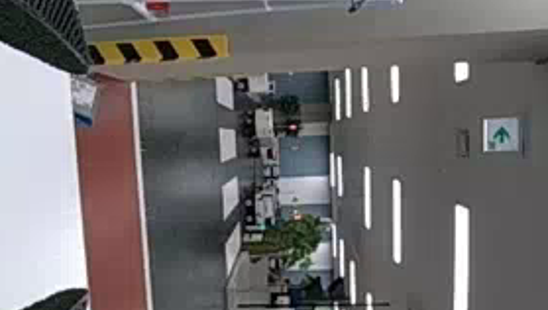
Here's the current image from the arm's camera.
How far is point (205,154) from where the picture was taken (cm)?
The camera is 566.4 centimetres from point (205,154).
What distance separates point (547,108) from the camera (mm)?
Point (547,108) sits about 2728 millimetres away.
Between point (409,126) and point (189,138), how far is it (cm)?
They're about 296.7 centimetres apart.
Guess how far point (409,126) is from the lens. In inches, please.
Approximately 229.6 inches.
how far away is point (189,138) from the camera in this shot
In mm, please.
I'd say 4803 millimetres.
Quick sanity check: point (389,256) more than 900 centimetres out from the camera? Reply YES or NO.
NO.
